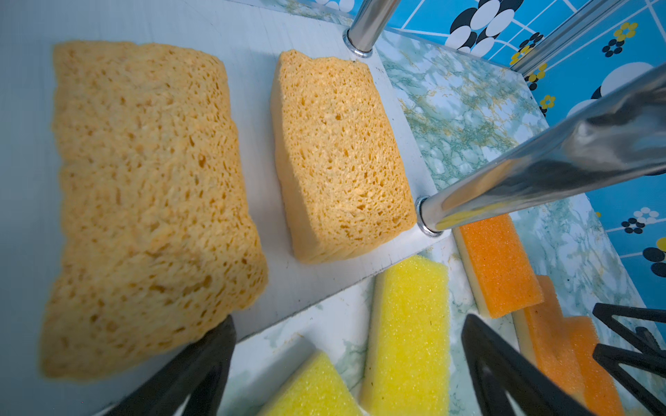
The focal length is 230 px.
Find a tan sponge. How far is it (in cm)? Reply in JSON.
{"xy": [348, 200], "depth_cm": 11.6}
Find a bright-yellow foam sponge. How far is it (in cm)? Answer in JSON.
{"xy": [406, 383], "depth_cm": 17.4}
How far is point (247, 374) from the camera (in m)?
0.15
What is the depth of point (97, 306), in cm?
6.5
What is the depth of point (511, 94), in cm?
52.6
